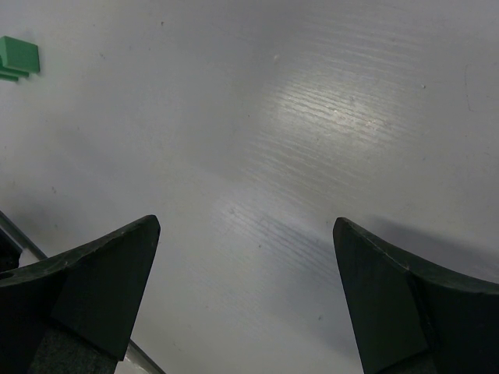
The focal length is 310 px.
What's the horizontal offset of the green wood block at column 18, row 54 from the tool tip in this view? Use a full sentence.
Taken left-right from the claw, the green wood block at column 18, row 54 is located 24.3 cm left.
